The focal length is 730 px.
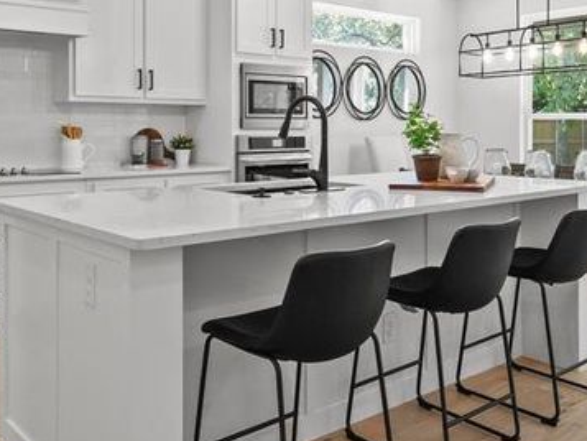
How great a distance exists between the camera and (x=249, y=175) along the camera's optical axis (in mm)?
5077

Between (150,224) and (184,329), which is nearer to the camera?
(150,224)

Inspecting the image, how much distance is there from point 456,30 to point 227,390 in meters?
6.04

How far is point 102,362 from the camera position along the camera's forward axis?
202cm

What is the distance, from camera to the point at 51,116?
4.63m

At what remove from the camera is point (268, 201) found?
2569mm

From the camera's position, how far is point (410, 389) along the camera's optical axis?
10.6 ft

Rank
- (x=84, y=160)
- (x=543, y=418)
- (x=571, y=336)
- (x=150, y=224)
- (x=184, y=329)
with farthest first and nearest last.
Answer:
(x=84, y=160), (x=571, y=336), (x=543, y=418), (x=184, y=329), (x=150, y=224)

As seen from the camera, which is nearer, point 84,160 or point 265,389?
point 265,389

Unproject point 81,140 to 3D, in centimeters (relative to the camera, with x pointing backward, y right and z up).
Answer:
(-460, -137, 52)

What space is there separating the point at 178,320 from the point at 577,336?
2.36 m

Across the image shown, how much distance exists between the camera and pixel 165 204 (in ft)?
8.08

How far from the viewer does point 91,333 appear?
2073 millimetres

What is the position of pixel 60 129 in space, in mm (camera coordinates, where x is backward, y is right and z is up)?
(-4653, -1532, 600)

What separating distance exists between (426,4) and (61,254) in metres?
5.90

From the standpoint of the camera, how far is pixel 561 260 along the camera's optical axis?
2.91 m

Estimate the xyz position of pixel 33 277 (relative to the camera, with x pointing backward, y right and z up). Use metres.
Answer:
(-2.40, -0.86, -0.18)

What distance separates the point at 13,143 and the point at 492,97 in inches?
192

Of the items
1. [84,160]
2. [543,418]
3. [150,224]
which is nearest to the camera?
[150,224]

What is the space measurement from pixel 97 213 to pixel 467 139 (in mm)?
1702

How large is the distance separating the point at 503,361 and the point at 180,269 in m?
2.33

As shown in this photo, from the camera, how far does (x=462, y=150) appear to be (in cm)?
316
